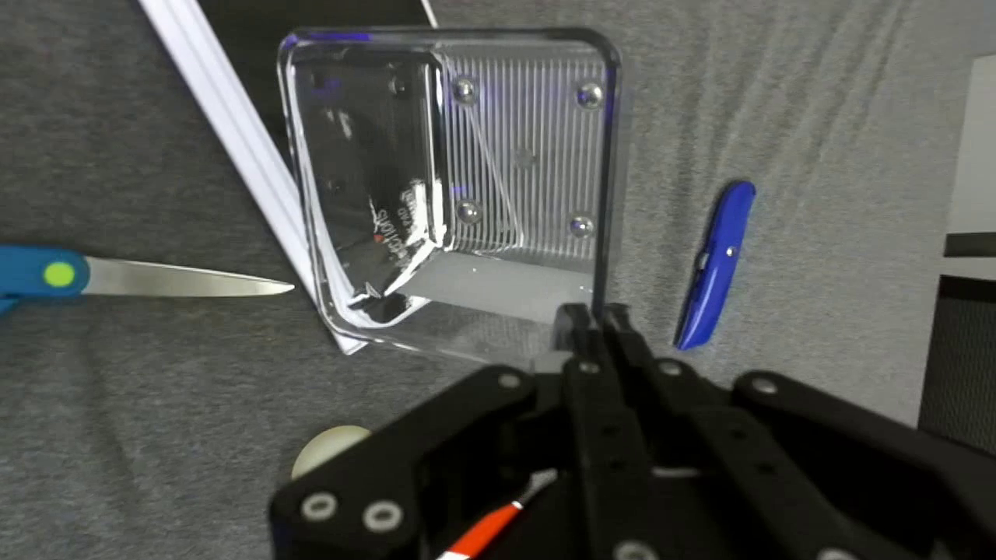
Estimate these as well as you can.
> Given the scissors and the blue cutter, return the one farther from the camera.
The blue cutter, I'd say.
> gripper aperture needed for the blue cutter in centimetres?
I'd say 3.4 cm.
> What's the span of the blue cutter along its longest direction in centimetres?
14.1 cm or so.
